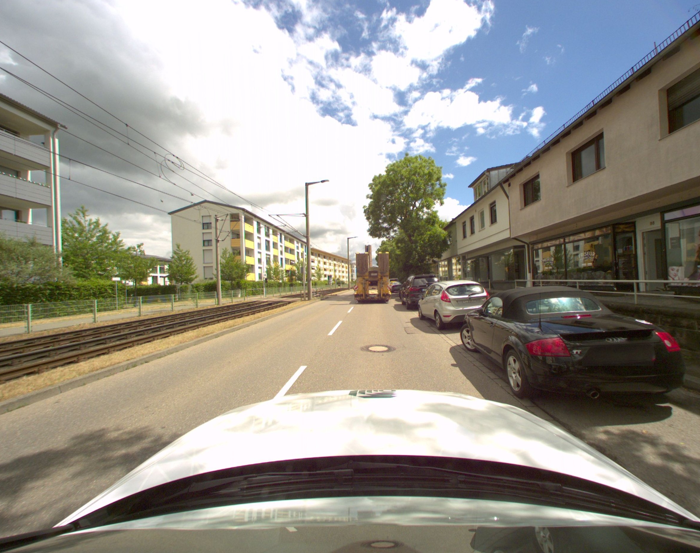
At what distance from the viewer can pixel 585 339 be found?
302 cm

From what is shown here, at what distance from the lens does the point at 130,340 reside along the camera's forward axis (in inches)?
392

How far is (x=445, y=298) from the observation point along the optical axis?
843cm

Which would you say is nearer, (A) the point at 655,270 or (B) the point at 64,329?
(A) the point at 655,270

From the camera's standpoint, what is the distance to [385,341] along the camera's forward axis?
23.8 ft

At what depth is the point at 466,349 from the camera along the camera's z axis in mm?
6152

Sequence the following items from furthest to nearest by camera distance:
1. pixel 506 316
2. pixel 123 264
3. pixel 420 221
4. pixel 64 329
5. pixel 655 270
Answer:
1. pixel 123 264
2. pixel 420 221
3. pixel 64 329
4. pixel 655 270
5. pixel 506 316

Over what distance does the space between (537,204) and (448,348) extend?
33.1ft

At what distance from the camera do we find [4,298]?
50.9 ft

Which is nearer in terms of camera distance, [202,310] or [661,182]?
[661,182]

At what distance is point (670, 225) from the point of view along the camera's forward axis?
793cm

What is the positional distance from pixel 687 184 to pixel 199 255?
2083 inches

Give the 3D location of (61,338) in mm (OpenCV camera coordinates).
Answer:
(-10362, 2205, 11156)

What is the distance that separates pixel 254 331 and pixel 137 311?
1486cm

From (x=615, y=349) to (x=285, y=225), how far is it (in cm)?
2262

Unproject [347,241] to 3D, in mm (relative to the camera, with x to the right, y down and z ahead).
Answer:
(-177, -6426, 53607)

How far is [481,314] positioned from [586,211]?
8020mm

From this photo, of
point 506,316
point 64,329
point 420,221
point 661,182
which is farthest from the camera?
point 420,221

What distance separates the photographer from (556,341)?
10.3ft

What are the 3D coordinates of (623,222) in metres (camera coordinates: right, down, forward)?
(9.27, -1.80, 9.14)

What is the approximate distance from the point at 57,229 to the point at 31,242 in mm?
1877

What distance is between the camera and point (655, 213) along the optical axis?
7.93m
